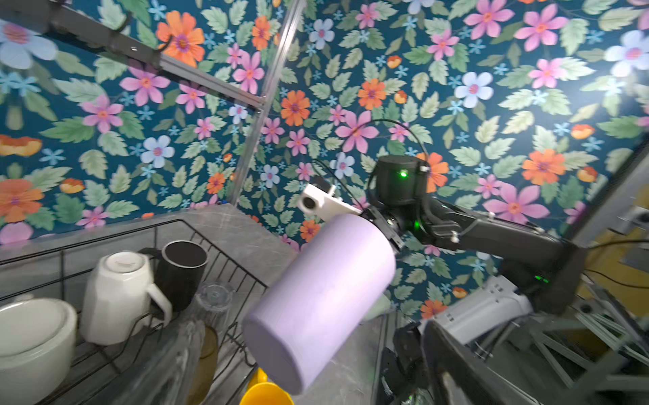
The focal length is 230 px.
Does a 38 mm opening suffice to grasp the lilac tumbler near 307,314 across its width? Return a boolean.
False
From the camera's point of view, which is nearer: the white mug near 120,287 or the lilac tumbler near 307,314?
The lilac tumbler.
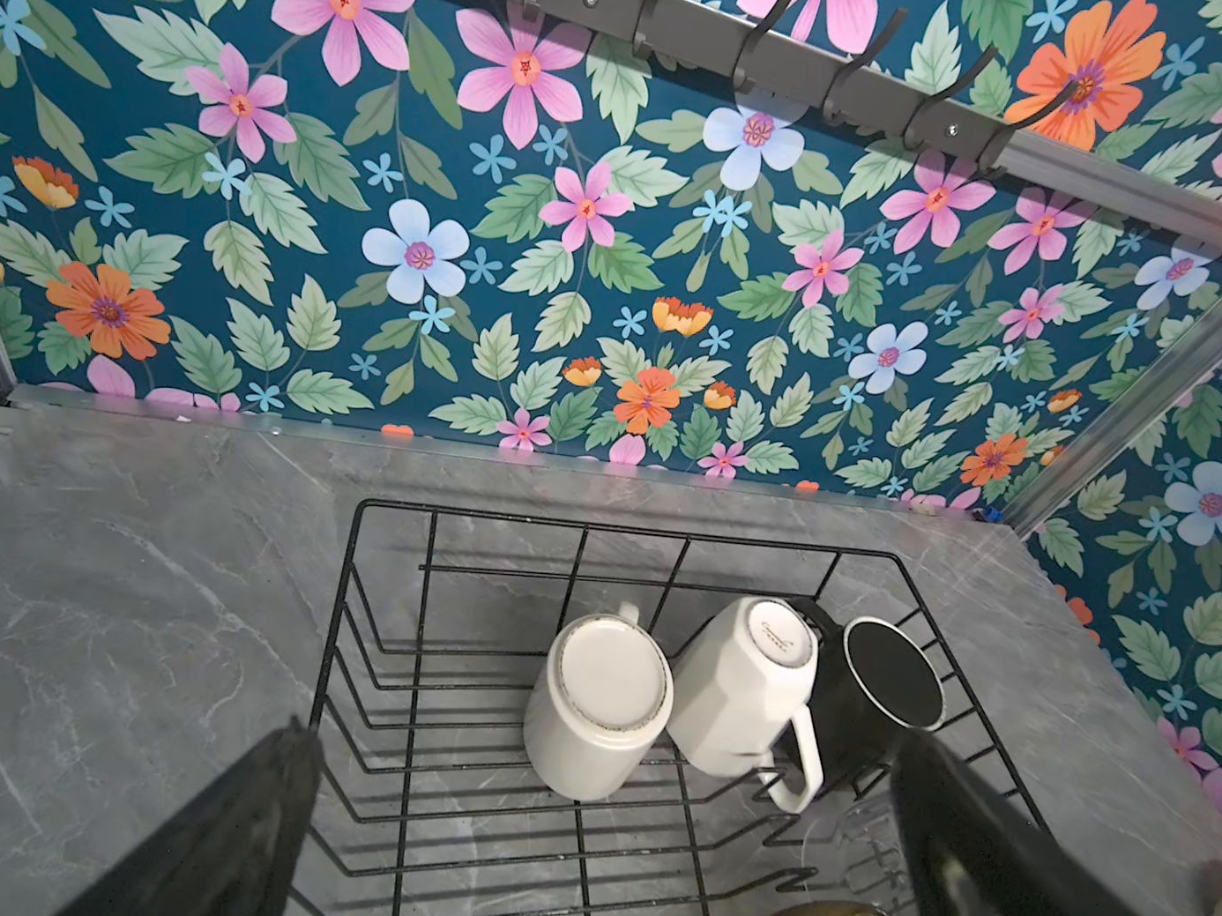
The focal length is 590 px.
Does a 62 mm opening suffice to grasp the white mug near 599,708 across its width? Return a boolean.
False
